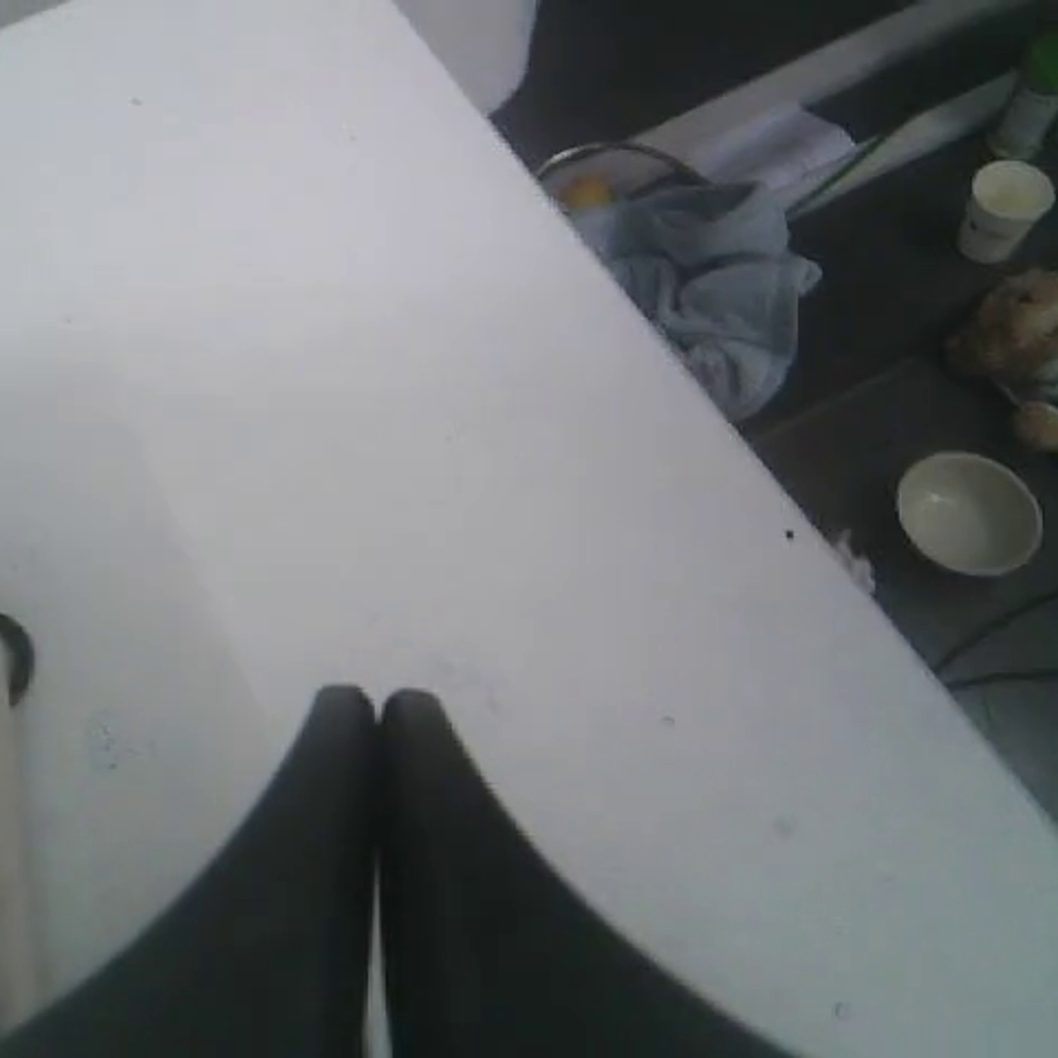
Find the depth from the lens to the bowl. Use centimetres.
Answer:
105.4 centimeters
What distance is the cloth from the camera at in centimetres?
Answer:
102.9 centimeters
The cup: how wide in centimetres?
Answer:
6.9 centimeters
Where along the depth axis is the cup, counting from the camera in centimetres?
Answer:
106.3 centimeters
